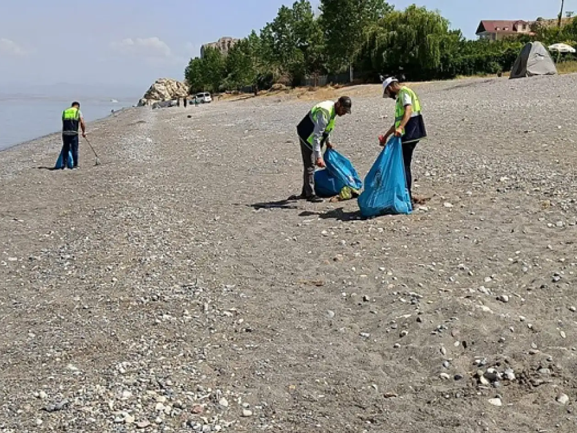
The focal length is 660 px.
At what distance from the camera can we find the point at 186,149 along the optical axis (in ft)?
67.9

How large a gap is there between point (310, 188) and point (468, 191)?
7.91 ft

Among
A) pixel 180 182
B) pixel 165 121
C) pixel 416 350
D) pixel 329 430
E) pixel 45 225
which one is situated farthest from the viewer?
pixel 165 121

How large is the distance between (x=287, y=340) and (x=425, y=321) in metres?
1.13

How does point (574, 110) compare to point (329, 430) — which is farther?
point (574, 110)

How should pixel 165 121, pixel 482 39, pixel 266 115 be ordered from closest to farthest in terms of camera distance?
1. pixel 266 115
2. pixel 165 121
3. pixel 482 39

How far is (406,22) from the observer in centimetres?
5302

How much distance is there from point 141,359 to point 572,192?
249 inches

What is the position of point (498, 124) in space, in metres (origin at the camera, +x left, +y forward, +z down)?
(-5.02, 15.98, -2.20)

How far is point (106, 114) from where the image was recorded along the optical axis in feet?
253

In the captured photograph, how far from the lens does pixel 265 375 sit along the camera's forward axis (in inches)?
190

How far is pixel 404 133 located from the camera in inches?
343

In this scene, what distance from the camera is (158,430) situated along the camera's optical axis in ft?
13.4

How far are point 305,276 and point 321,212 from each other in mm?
2809

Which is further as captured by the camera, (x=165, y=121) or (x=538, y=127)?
(x=165, y=121)

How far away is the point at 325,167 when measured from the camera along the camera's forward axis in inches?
391

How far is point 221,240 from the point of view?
8.60m

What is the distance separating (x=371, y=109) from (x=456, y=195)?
56.3ft

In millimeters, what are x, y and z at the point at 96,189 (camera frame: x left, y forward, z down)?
(4104, 13945, -580)

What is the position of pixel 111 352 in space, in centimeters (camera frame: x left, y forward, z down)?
(143, 529, 110)

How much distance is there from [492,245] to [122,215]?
6.01m

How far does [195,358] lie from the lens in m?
5.14
